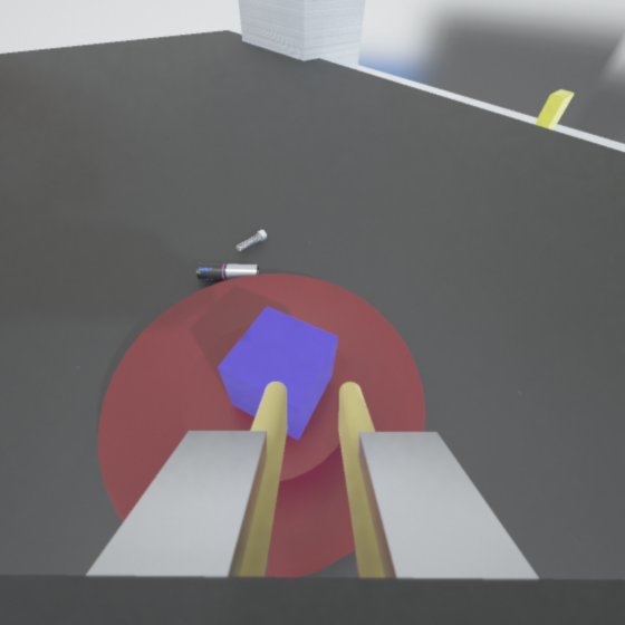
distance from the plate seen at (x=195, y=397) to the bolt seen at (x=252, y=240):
205 mm
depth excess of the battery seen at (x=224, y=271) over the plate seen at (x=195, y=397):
80 mm
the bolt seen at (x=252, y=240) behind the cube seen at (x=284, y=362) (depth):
172 mm
